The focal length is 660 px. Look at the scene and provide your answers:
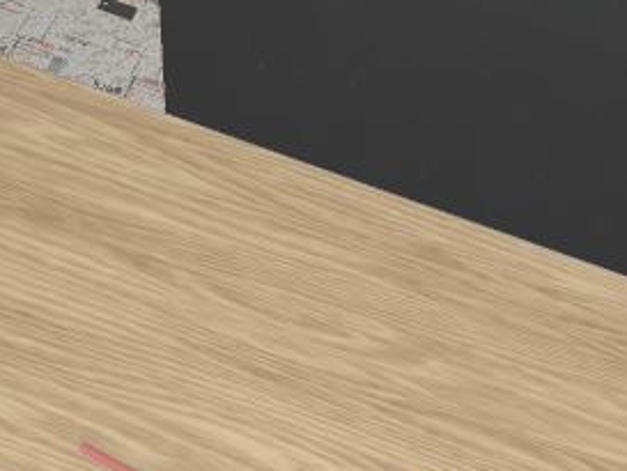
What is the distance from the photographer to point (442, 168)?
85.9cm

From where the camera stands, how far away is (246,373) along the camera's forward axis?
1.116 ft

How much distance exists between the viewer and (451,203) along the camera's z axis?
36.11 inches

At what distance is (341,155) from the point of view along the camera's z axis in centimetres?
89.7

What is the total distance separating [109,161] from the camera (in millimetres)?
381

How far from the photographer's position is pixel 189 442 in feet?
1.049

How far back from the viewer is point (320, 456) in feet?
1.076

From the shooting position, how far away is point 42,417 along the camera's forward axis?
1.026 feet
